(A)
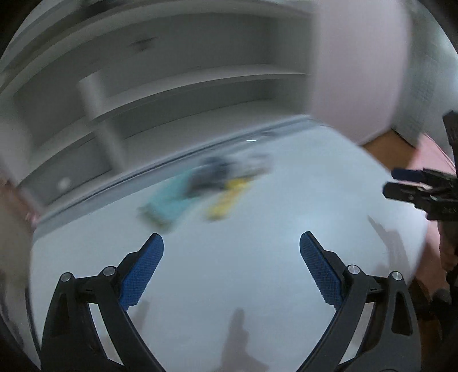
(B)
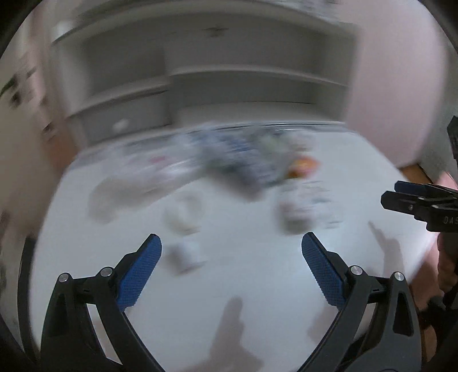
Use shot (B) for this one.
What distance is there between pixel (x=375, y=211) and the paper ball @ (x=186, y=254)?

29.4 cm

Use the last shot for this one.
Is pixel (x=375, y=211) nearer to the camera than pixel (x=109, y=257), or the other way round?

Pixel (x=109, y=257)

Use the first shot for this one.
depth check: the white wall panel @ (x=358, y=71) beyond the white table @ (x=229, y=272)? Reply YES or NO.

YES

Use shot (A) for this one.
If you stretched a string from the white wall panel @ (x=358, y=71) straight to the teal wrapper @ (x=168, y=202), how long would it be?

122.3 cm

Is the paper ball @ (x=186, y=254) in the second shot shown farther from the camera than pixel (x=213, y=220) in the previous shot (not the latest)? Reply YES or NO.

NO

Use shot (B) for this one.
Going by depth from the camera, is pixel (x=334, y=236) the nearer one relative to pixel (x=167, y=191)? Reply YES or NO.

YES

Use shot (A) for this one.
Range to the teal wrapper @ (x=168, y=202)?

23.8 cm

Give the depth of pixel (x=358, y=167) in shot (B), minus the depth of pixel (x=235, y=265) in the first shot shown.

12.0 cm

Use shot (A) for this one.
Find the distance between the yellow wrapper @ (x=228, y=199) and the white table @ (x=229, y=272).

10.0 cm

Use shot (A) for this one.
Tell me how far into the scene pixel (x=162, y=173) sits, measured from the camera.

28.0 cm

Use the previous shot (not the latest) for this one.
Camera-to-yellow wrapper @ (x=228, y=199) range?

23.8 cm

